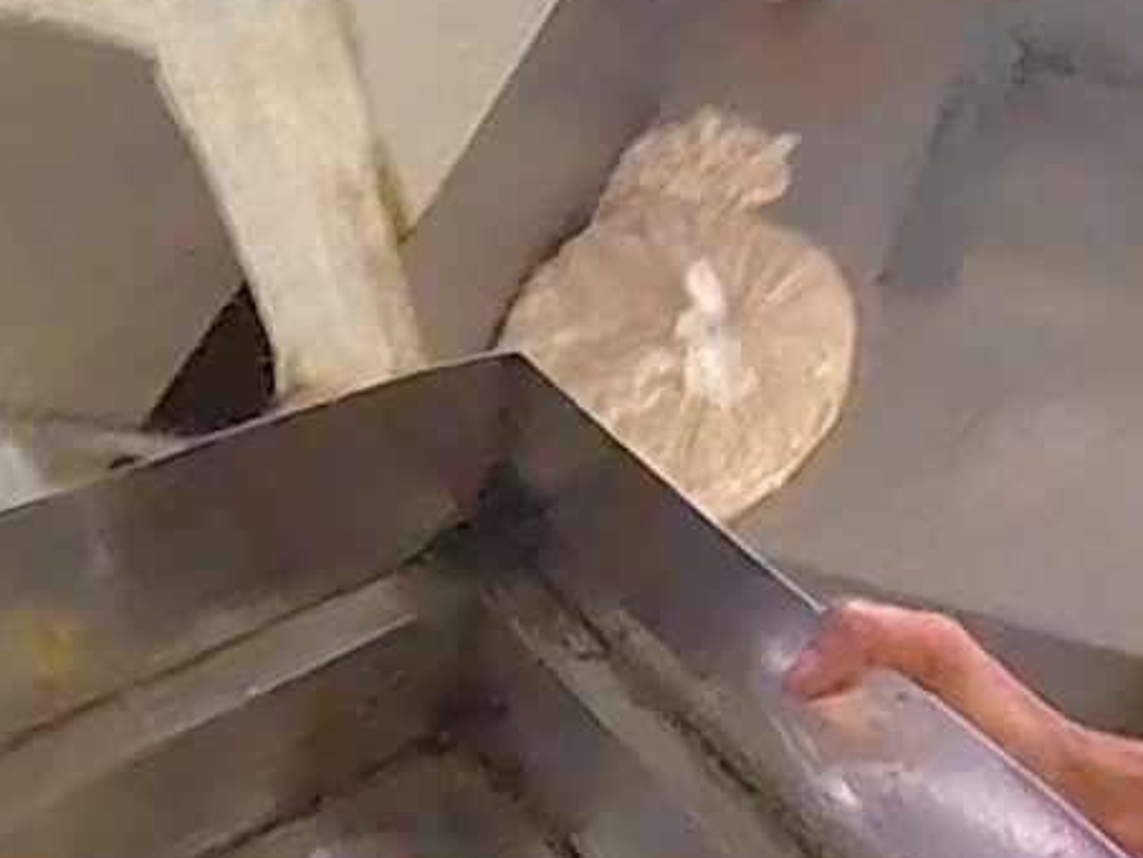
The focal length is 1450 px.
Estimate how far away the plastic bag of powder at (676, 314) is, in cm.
92.2
